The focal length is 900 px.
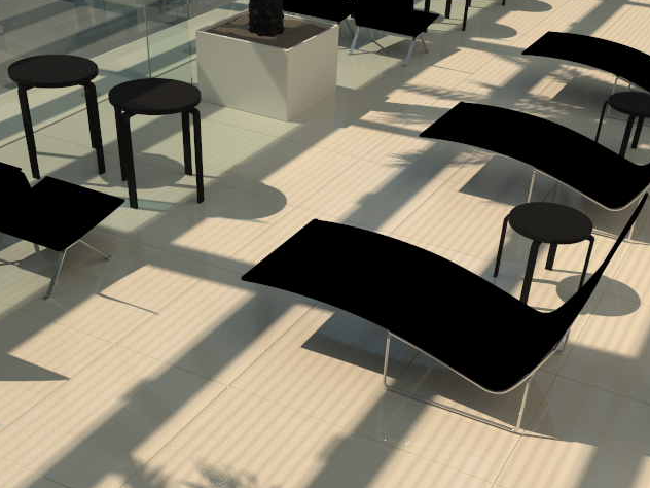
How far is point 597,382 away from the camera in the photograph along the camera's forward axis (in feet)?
17.6

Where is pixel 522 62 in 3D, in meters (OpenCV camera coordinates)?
(2.25, -2.00, 10.81)

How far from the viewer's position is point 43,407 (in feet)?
16.2

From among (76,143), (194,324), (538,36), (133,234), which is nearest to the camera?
(194,324)

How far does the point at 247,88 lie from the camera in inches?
352

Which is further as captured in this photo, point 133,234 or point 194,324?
point 133,234

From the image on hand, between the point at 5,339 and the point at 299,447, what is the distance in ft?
6.70

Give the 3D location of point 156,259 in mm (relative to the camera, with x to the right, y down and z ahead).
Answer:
(-1186, 121, 6450)

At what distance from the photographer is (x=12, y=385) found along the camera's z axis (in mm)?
5097

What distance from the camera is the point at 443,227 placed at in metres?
7.10

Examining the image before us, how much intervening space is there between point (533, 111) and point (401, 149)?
178 centimetres

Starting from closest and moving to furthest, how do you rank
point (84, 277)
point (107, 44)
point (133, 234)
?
1. point (84, 277)
2. point (133, 234)
3. point (107, 44)

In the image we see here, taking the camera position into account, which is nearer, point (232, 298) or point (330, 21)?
point (232, 298)

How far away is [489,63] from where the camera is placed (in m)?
10.7

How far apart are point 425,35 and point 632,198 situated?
5.24 m

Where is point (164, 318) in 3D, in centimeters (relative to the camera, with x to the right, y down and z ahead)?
(-103, 48, 579)

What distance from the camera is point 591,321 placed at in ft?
19.6

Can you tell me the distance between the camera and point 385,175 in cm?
790

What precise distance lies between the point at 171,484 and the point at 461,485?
4.91 feet

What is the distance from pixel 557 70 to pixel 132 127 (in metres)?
4.88

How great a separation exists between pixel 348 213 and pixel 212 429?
282 centimetres

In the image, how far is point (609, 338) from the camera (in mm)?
5809

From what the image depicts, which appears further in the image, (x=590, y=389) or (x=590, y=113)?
(x=590, y=113)
